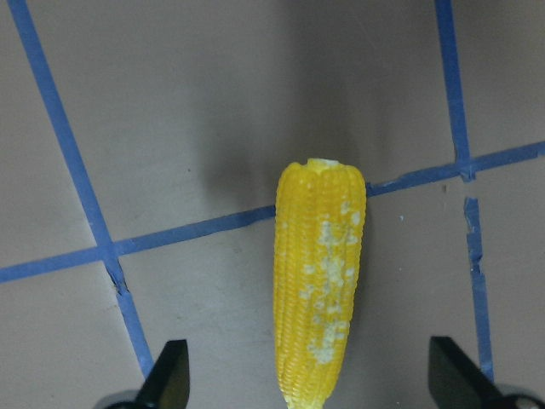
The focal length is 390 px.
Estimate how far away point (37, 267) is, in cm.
25.6
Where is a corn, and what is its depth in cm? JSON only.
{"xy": [320, 195], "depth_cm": 20.9}
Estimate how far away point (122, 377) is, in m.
0.279
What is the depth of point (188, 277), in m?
0.264
